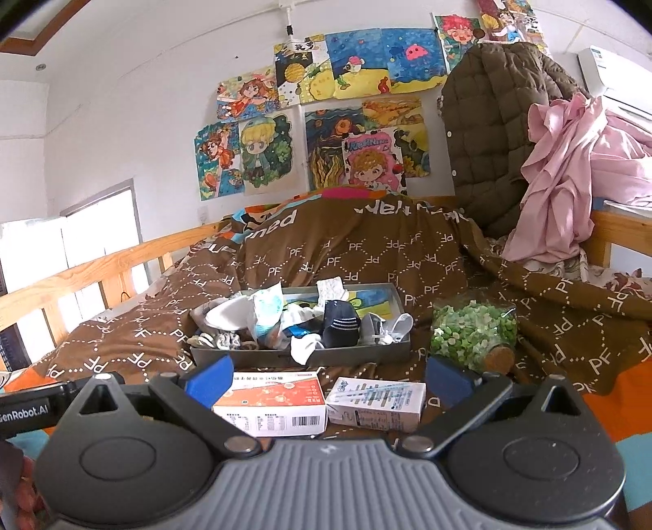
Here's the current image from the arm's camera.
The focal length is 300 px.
What depth does the camera see the spot at pixel x=215, y=239 at?
[A] 104.2cm [B] 37.4cm [C] 62.4cm [D] 22.4cm
=> [A] 104.2cm
how far away is the spot at pixel x=178, y=174 from the camera in this shot
[A] 136.2cm [B] 28.8cm [C] 62.6cm [D] 296.3cm
=> [A] 136.2cm
How far off is the spot at pixel x=580, y=190 from whoever took this picture?
[A] 309.0cm [B] 41.2cm [C] 80.7cm [D] 157.9cm
=> [B] 41.2cm
How far away does the spot at pixel x=584, y=297 sit from the point where this was shot?
[A] 29.9cm [B] 13.7cm
=> [A] 29.9cm
Is it the case that the spot at pixel x=466, y=471 lies farther from the camera than the spot at pixel x=459, y=261?
[A] Yes [B] No
=> [B] No
Say the depth of the spot at pixel x=448, y=98.
[A] 84.2cm [B] 22.6cm [C] 43.6cm
=> [A] 84.2cm
